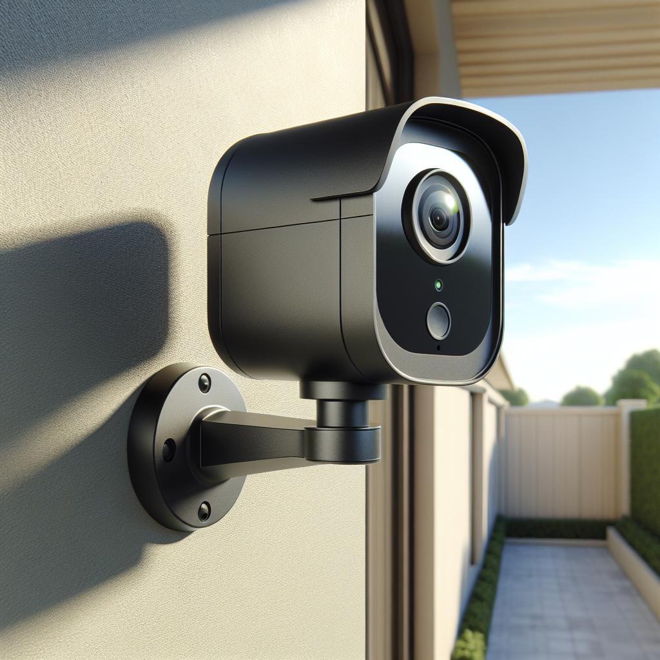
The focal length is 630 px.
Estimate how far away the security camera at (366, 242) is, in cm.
44.6
